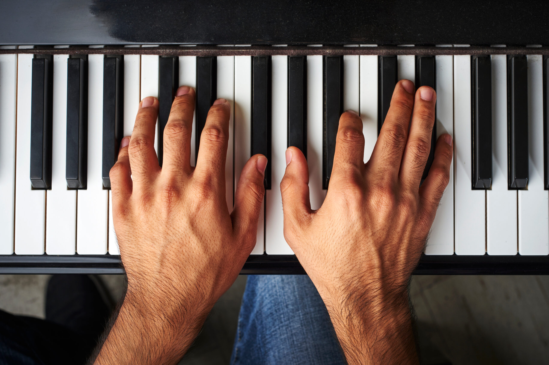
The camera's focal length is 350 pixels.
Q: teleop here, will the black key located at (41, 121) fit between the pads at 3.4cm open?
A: Yes
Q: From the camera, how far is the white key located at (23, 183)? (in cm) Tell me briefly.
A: The camera is separated from the white key located at (23, 183) by 26.4cm.
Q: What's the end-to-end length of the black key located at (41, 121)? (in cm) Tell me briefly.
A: A ruler laid along the black key located at (41, 121) would read about 9.7cm.
